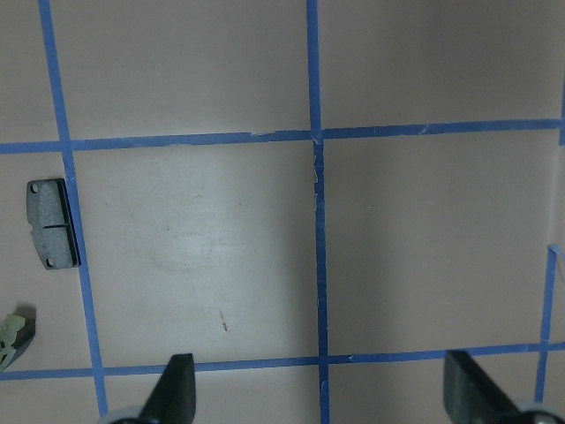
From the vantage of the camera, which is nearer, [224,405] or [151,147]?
[151,147]

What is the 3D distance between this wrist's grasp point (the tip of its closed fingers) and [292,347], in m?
0.29

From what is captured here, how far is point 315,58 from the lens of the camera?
381 millimetres

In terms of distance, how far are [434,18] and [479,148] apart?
130 mm

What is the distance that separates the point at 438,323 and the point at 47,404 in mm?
433

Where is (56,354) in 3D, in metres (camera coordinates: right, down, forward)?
(-0.243, 0.150, 0.433)

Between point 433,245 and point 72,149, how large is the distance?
0.37 meters

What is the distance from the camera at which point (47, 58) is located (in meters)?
0.38

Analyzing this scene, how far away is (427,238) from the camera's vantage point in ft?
1.37

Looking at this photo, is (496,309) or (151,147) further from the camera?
(496,309)

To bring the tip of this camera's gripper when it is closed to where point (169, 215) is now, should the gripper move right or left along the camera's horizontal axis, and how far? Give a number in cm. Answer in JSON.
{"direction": "left", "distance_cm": 12.7}

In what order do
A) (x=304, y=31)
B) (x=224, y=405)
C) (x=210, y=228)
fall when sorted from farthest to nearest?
(x=224, y=405)
(x=210, y=228)
(x=304, y=31)

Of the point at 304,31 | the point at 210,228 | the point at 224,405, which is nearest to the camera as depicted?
the point at 304,31

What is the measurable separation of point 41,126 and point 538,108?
1.559 ft

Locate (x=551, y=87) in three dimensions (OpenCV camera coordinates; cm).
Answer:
(25.6, -12.1, 39.1)

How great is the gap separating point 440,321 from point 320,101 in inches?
10.34

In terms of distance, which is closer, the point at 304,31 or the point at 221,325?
the point at 304,31

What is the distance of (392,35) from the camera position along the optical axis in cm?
37.9

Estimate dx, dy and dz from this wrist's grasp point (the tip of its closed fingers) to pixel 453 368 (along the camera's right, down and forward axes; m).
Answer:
(0.044, -0.006, -0.024)

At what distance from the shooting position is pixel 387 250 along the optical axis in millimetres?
420

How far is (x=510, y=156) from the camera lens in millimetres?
403

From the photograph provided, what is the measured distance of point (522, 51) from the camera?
0.38 metres

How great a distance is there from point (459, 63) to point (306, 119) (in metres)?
0.15

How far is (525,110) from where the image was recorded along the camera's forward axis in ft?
1.29

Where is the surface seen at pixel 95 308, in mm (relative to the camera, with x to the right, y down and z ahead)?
(-196, 99, 424)

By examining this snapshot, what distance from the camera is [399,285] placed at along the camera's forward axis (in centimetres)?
42.8

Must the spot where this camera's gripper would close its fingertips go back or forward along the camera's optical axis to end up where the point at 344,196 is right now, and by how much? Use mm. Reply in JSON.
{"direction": "forward", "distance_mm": 247}
